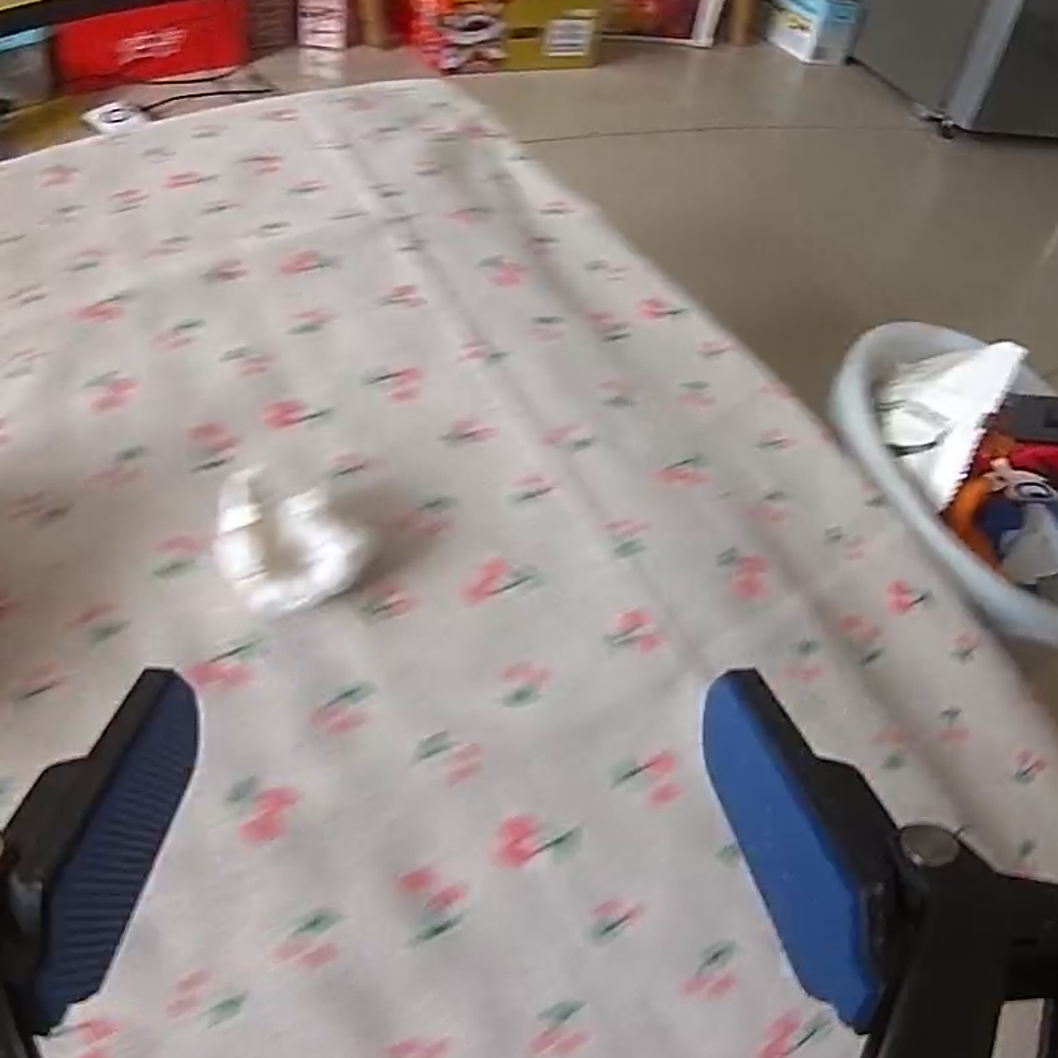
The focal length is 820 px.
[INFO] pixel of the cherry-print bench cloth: (350, 1034)
